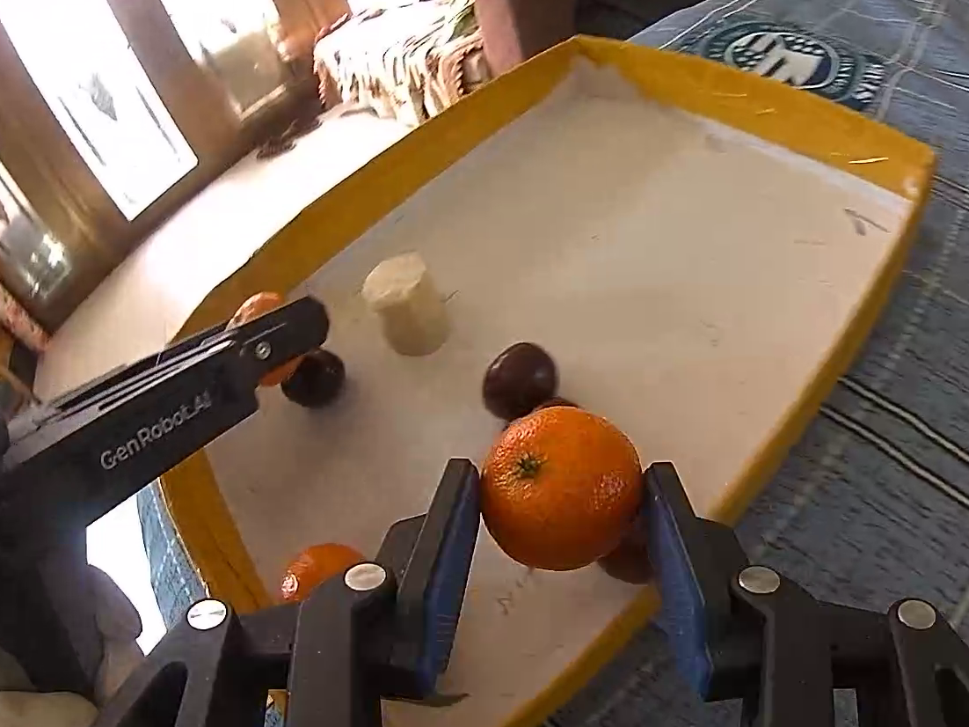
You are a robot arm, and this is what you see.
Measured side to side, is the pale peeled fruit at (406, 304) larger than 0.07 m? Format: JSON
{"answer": false}
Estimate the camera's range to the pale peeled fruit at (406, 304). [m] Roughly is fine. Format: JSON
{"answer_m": 0.20}
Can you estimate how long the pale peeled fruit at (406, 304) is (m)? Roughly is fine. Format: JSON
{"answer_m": 0.04}
